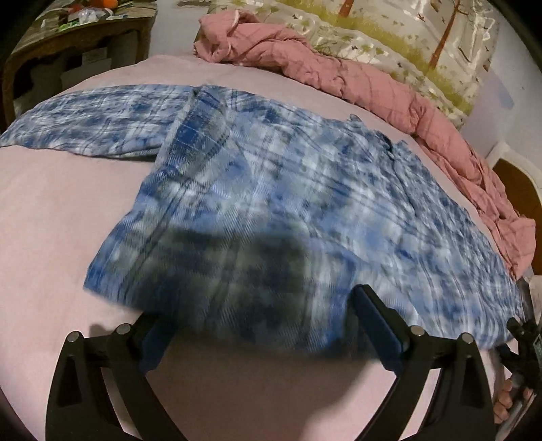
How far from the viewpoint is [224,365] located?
0.259 ft

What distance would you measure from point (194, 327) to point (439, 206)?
0.424m

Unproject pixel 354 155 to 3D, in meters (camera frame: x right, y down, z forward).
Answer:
(0.122, -0.103, 0.271)

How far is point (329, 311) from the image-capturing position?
10.0 cm

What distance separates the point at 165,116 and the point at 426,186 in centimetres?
44.5

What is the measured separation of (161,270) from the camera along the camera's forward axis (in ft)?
0.286

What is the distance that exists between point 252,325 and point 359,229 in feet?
0.410

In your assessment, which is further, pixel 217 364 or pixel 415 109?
pixel 415 109

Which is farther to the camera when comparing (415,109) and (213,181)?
(415,109)

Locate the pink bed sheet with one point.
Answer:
(50, 220)

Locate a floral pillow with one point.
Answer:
[406, 37]

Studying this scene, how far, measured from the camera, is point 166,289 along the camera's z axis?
83 millimetres

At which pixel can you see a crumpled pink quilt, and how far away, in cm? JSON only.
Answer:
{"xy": [373, 74], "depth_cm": 54.5}

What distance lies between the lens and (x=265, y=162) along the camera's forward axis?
0.601 feet

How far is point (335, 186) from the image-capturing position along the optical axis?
0.202m

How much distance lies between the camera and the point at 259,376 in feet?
0.262

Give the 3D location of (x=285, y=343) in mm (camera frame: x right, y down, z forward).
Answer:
(7, 55, 87)

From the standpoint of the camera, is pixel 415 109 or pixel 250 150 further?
pixel 415 109

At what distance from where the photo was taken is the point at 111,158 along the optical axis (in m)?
0.136

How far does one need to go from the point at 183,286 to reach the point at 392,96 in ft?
2.795
